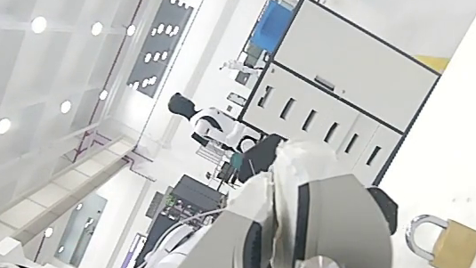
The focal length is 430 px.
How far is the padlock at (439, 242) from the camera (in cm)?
37.7
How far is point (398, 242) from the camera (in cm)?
50.6
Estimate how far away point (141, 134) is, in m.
6.501
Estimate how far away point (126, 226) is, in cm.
600.5
